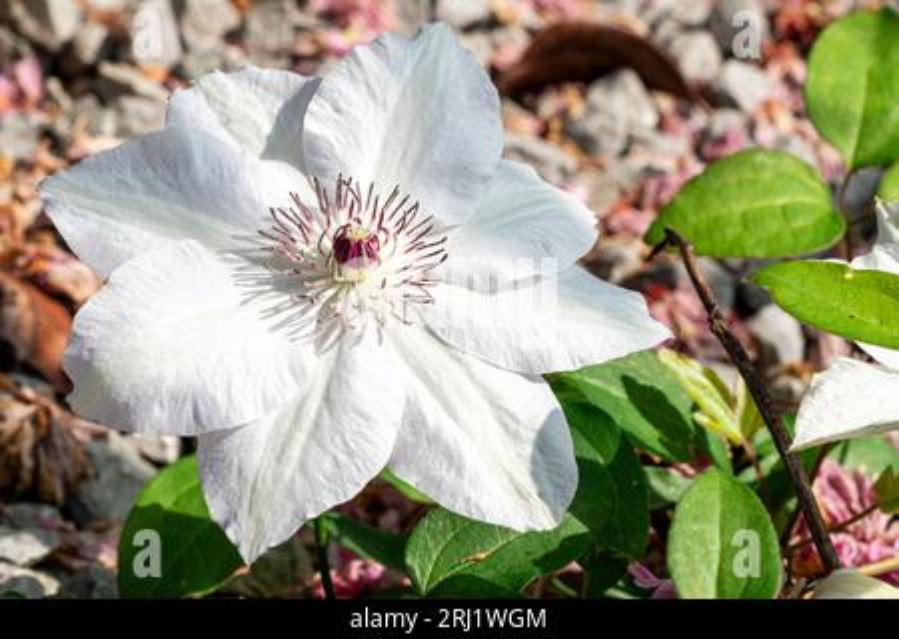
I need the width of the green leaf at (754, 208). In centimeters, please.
2.6 cm
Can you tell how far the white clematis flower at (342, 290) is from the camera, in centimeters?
48.2 cm
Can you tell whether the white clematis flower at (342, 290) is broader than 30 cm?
no
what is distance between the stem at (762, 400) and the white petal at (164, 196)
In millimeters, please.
135 mm
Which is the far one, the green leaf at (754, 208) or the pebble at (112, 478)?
the pebble
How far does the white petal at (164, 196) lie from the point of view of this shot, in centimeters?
47.3 cm
